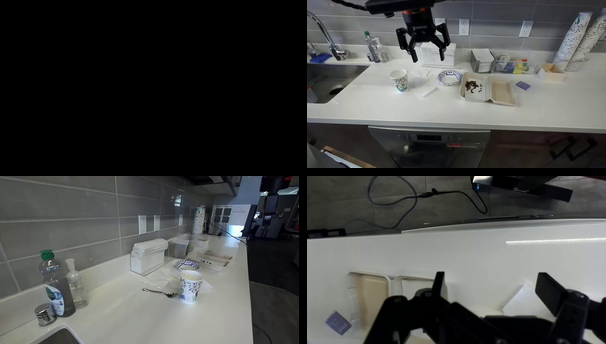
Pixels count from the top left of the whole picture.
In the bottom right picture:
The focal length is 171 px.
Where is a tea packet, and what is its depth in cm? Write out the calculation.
Pixel: (338, 323)
Endpoints: (329, 316), (347, 331)
Apparent size = √((347 - 329)² + (331 - 316)²) = 23 px
Actual size ≈ 7.9 cm
Distance = focal length · actual size / apparent size = 171 · 7.9 / 23 = 58.7 cm
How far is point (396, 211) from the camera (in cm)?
126.0
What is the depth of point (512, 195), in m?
1.113
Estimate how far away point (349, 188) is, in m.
1.269
